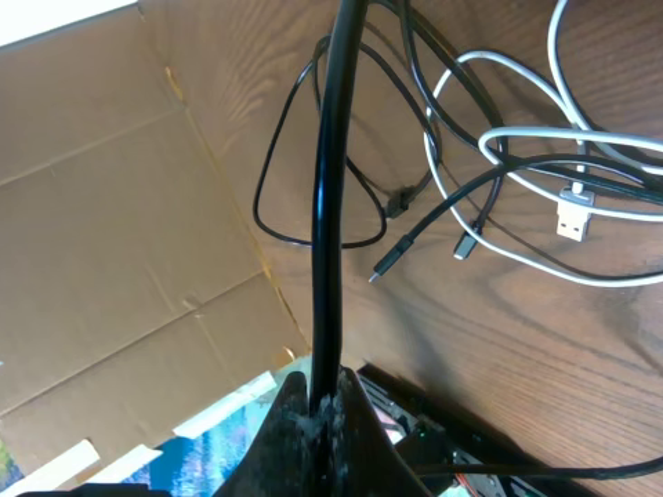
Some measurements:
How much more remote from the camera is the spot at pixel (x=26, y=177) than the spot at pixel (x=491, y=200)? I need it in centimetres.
55.2 centimetres
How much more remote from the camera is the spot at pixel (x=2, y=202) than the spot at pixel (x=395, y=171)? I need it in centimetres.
45.9 centimetres
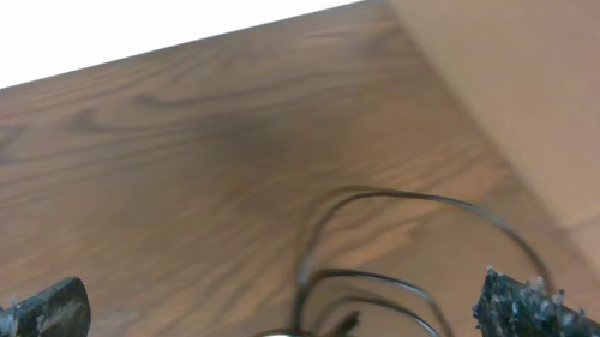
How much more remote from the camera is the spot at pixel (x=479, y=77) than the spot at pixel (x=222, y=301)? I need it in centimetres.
14.9 centimetres
